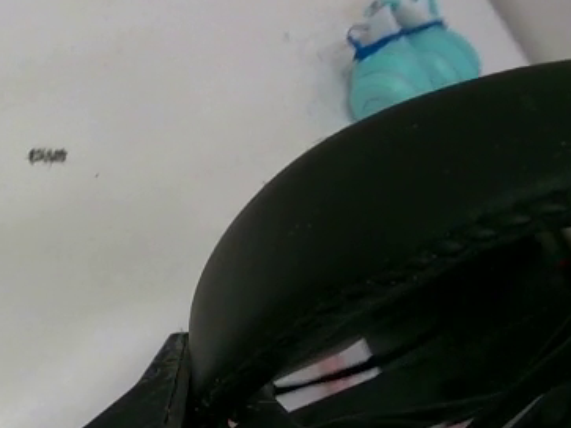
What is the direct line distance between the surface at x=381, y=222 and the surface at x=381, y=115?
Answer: 18 millimeters
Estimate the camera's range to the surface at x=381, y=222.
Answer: 76 millimeters
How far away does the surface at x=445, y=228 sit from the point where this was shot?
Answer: 71 millimeters
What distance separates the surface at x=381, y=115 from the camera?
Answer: 87 millimeters
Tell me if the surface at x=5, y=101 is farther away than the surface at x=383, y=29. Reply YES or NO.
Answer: NO
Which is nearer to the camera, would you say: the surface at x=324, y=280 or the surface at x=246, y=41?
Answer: the surface at x=324, y=280
